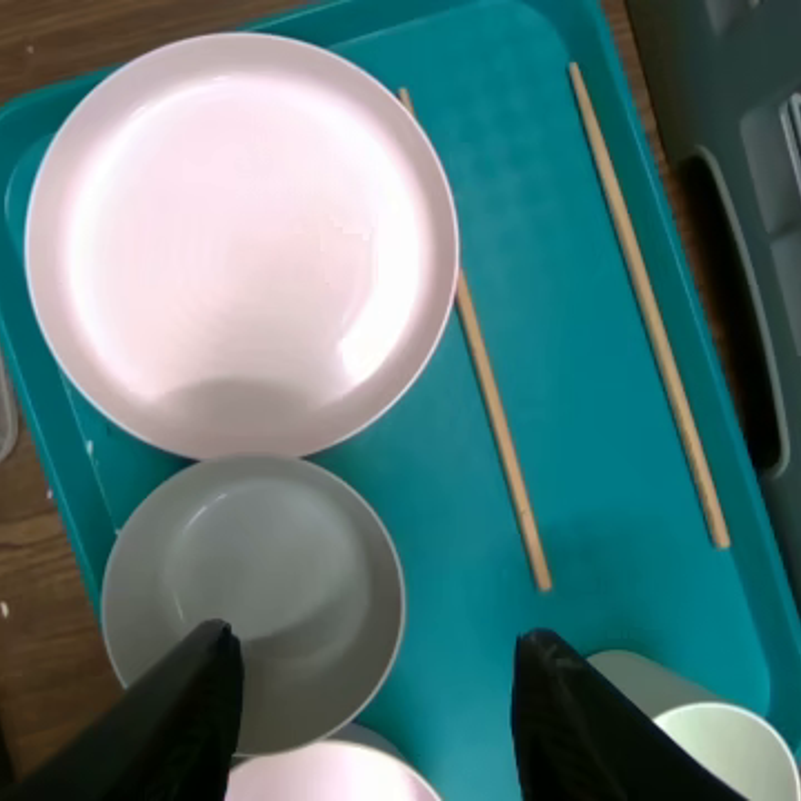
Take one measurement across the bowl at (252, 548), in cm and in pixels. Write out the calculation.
Actual size ≈ 12.1 cm
Edges: (129, 519), (386, 674)
Size in the image = √((386 - 129)² + (674 - 519)²) = 300 px
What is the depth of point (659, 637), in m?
0.347
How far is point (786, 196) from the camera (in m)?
0.289
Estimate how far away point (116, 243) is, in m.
0.325
